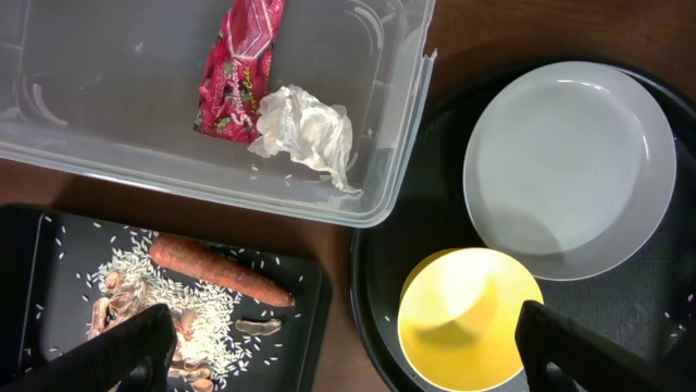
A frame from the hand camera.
Query: If the gripper were to line up with the yellow bowl near x=470, y=286, would it shift left or right?
Result: Right, I think.
Query: Tell me whether the jaws would still fall short of the yellow bowl near x=470, y=286 once pushed 11 inches along their axis.
Result: No
